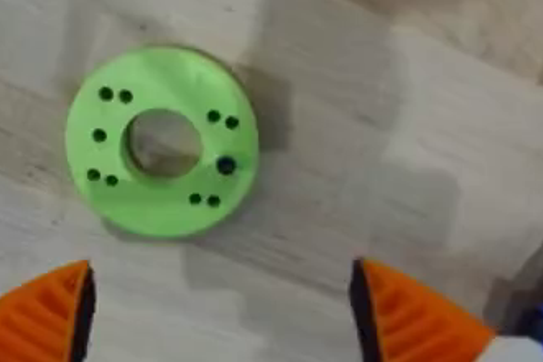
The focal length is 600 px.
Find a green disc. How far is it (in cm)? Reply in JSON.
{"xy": [170, 79], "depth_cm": 26.2}
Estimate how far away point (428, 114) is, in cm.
28.4
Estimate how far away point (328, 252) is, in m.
0.312
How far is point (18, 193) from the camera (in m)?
0.303
